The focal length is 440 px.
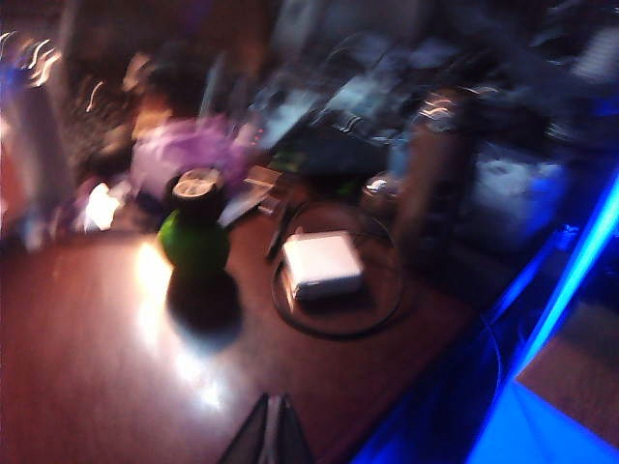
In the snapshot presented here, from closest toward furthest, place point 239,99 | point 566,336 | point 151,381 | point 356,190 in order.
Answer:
point 151,381
point 566,336
point 356,190
point 239,99

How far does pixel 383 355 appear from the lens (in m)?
0.438

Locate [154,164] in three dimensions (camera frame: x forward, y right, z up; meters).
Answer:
(0.589, -0.215, 0.088)

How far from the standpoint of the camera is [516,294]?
1.871 feet

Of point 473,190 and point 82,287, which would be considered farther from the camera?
point 473,190

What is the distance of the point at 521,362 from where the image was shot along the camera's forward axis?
416mm

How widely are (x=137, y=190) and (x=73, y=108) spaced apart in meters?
0.328

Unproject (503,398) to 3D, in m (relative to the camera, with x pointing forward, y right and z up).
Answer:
(0.399, 0.170, -0.152)

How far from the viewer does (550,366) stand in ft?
1.314

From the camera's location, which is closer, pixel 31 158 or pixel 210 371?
pixel 210 371

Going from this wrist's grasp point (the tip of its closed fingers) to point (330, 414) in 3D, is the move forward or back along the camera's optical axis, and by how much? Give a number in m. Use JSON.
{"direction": "forward", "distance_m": 0.284}

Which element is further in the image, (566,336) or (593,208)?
(593,208)

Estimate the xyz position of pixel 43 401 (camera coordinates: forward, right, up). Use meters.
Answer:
(0.376, -0.232, -0.146)

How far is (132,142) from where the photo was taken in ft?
2.300

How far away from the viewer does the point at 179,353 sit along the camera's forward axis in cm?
42.5

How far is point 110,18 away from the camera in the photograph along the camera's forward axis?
1.010 m

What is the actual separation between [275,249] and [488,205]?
0.937 ft

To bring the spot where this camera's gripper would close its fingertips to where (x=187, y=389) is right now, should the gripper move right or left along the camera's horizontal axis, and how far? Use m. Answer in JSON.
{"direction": "left", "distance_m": 0.105}

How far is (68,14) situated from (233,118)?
599mm

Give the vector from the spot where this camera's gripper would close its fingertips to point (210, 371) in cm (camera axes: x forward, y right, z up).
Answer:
(31.4, -8.8, -9.4)

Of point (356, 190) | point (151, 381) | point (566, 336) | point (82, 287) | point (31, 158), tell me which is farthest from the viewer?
point (356, 190)

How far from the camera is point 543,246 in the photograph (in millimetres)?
626

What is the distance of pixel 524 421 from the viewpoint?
0.390 metres

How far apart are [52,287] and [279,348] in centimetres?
26.8

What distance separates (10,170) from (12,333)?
36.6 centimetres

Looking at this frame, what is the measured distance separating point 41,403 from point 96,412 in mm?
50

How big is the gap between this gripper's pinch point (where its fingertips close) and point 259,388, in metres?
0.322
